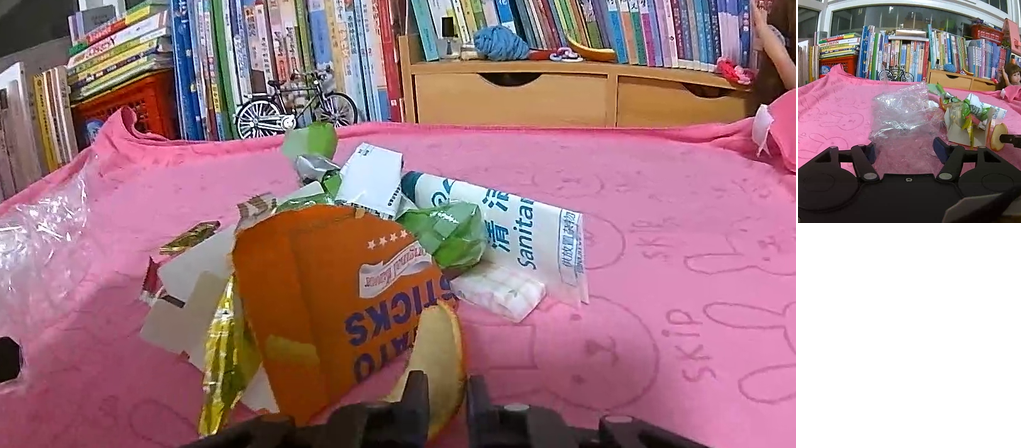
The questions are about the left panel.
[INFO] max dimension of the small tissue pack at (502, 292): 4 cm
[INFO] nearer of the small tissue pack at (502, 292) and the orange snack box at (338, 310): the orange snack box
